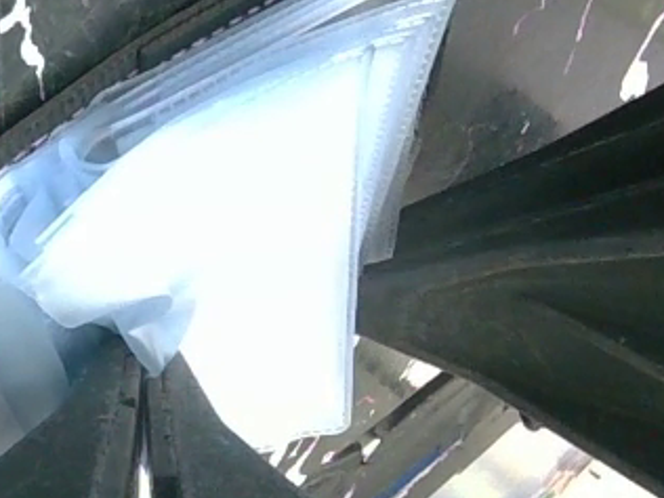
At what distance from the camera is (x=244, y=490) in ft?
0.277

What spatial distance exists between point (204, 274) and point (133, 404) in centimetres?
3.0

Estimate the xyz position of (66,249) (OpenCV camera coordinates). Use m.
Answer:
(-0.034, 0.000, 0.111)

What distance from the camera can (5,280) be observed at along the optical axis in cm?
10.7

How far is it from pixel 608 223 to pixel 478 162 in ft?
0.262

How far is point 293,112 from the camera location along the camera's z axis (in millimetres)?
124

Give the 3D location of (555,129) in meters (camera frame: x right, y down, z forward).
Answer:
(0.058, -0.032, 0.258)

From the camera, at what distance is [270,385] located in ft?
0.556

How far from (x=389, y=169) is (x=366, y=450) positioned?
0.201 metres

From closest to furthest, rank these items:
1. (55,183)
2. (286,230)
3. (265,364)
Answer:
1. (55,183)
2. (286,230)
3. (265,364)

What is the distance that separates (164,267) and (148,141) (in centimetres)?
2.4

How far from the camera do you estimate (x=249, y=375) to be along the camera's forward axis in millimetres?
163

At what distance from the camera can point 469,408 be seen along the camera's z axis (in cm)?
41.7

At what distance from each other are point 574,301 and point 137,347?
0.076 meters

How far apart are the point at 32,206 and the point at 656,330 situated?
0.345ft

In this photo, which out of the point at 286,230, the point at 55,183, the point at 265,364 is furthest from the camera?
the point at 265,364

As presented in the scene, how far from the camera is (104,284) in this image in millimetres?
120

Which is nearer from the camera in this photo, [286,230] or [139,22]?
[139,22]

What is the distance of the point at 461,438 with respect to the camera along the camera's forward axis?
0.439m

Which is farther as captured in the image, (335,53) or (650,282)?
(650,282)

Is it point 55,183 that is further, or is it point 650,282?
point 650,282

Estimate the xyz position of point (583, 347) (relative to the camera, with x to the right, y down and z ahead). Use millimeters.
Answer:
(42, 17, 169)

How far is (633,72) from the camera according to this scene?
10.93 inches
